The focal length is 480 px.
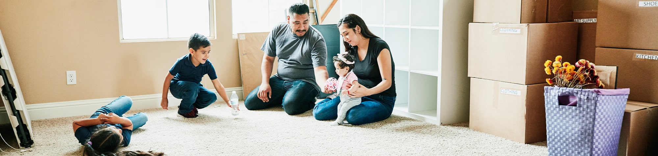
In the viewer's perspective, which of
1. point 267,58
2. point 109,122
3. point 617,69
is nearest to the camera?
point 617,69

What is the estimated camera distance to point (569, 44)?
111 inches

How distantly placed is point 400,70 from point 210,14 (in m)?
1.76

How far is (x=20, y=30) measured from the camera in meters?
3.51

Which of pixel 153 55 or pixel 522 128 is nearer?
pixel 522 128

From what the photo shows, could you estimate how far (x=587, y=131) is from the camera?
224 centimetres

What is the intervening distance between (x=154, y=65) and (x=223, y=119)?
95 centimetres

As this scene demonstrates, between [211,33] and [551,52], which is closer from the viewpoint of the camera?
[551,52]

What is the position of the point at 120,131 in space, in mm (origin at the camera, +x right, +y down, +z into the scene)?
(-1151, 298, 2654)

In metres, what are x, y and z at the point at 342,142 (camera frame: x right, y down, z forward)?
(0.08, 0.37, 2.79)

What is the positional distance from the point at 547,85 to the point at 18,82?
3656 millimetres

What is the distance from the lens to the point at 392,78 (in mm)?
3346

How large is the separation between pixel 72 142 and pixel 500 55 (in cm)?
258

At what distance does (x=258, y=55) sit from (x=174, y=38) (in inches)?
29.5

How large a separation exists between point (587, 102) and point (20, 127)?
118 inches

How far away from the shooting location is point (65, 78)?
3.72 meters

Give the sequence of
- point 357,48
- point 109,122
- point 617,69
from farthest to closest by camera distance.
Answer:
point 357,48 → point 109,122 → point 617,69

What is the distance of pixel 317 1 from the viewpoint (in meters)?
4.55

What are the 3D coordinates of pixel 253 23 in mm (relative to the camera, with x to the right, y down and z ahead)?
(-715, -514, 4543)

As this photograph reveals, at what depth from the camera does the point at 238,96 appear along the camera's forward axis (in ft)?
14.5

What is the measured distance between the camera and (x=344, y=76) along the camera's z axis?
3158 millimetres

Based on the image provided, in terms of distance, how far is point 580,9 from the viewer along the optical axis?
9.89 ft

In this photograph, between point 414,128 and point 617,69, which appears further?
point 414,128
